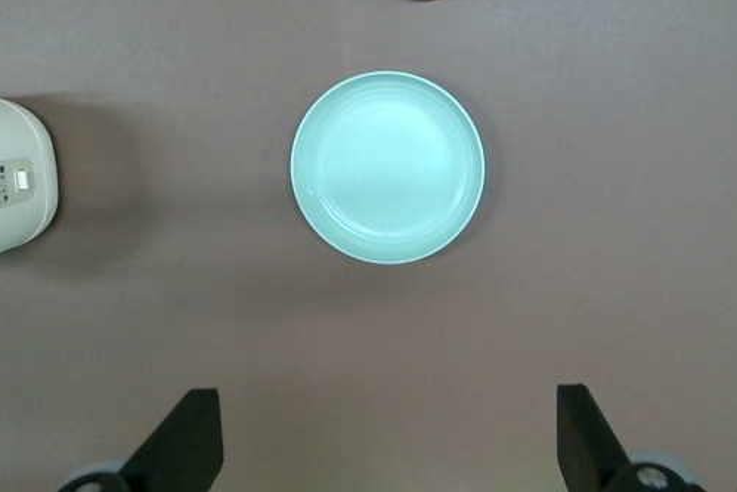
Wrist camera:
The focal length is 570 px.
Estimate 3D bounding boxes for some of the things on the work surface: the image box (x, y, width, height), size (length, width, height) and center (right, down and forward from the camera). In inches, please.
light blue plate: [291, 71, 193, 193], [7.6, 7.5, 0.9], [0.8, -3.1, 23.2] in

